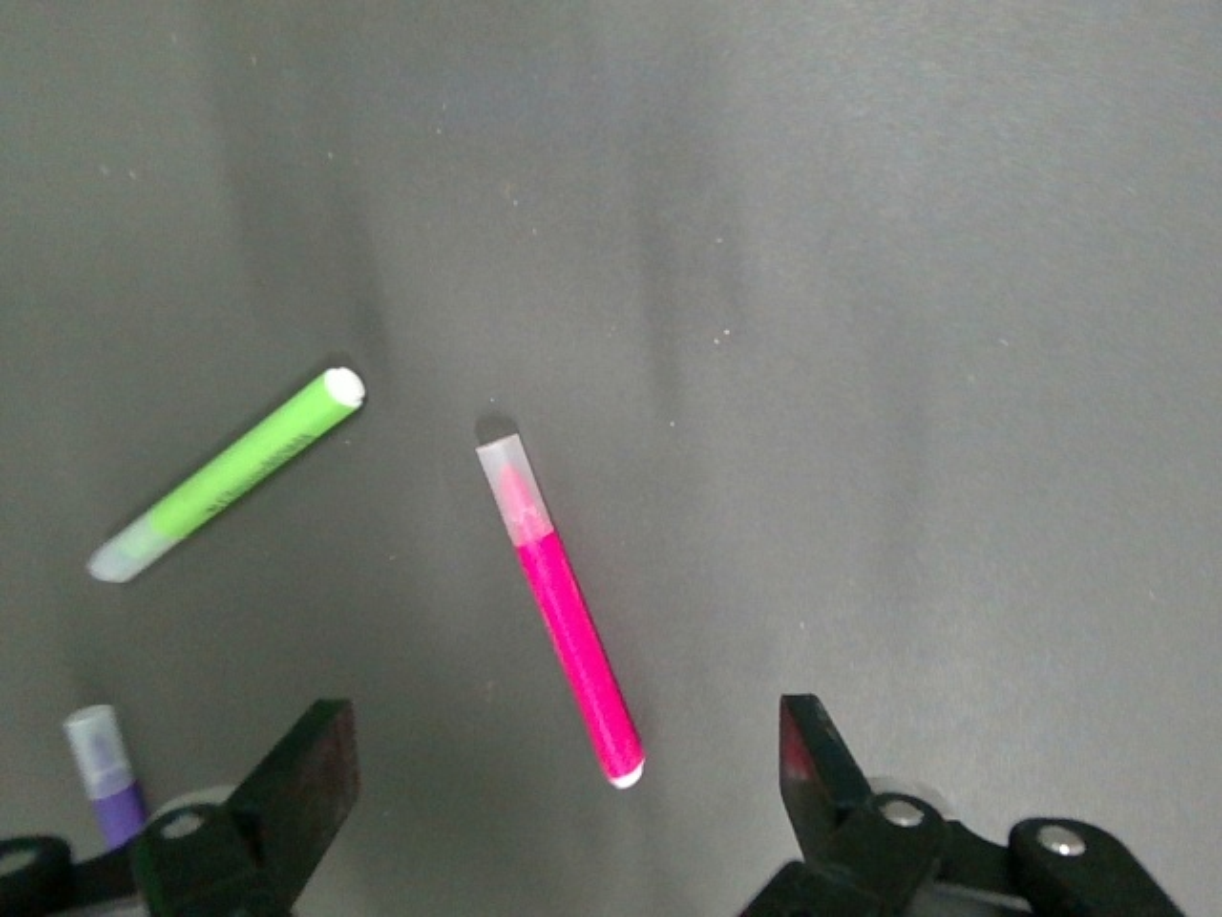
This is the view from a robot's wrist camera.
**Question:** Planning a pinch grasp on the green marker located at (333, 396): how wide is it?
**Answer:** Around 16 mm across.

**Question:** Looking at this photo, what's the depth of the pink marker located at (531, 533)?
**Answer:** Depth: 253 mm.

